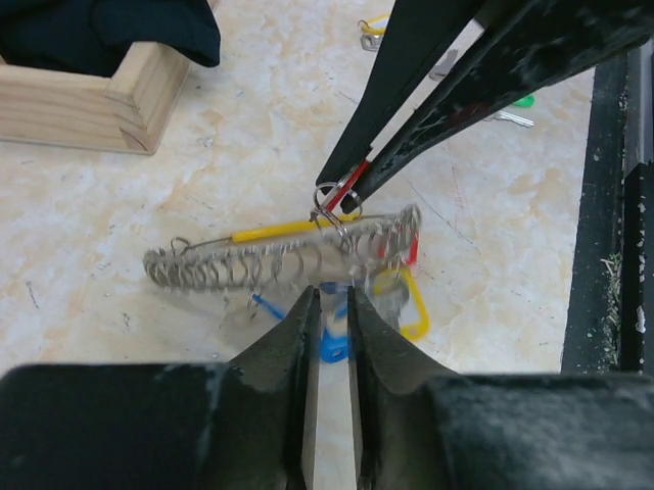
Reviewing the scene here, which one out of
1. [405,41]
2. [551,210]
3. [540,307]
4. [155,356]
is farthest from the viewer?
[551,210]

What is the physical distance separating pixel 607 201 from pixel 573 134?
0.06 metres

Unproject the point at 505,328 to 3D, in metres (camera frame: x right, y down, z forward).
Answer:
(0.101, 0.048, 0.231)

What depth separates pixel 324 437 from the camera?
19.4 centimetres

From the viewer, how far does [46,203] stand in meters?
0.25

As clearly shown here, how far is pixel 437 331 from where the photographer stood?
22.7 centimetres

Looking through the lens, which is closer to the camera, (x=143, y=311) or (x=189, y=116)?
(x=143, y=311)

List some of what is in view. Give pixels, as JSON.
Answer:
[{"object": "keyring", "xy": [342, 238]}]

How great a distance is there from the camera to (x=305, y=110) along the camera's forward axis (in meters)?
0.32

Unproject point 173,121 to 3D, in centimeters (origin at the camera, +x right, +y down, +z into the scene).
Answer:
(-11.9, -9.2, 29.7)

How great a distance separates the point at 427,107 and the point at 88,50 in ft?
0.88

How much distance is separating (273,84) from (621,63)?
36.8cm

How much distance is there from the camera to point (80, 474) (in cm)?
2.9

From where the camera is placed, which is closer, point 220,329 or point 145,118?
point 220,329

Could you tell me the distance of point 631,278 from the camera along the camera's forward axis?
0.26 m

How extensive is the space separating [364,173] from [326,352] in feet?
0.38

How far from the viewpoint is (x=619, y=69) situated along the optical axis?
41.0 centimetres

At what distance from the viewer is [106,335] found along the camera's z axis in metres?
0.21
